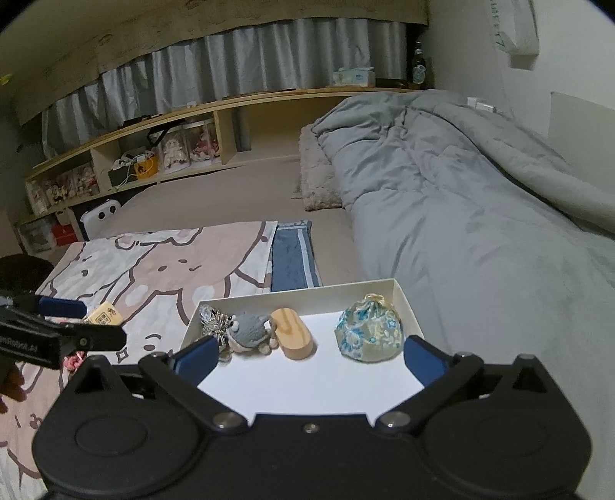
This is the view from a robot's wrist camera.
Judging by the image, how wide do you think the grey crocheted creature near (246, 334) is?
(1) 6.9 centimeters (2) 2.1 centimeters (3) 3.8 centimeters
(1) 6.9 centimeters
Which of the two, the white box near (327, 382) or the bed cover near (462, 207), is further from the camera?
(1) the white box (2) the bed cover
(2) the bed cover
